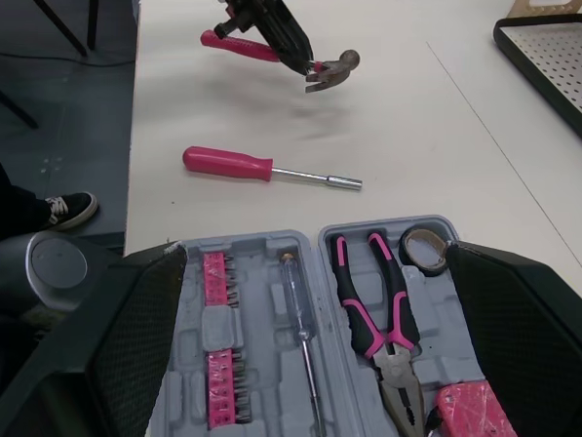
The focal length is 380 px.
Subtracting the depth of the surface at (85,305) from that of the surface at (158,211) gives 28.1cm.
distance from the surface at (158,211) to the surface at (85,305) is roughly 29.4cm
From where the picture was taken, the surface at (63,194) is about 122.1cm away.
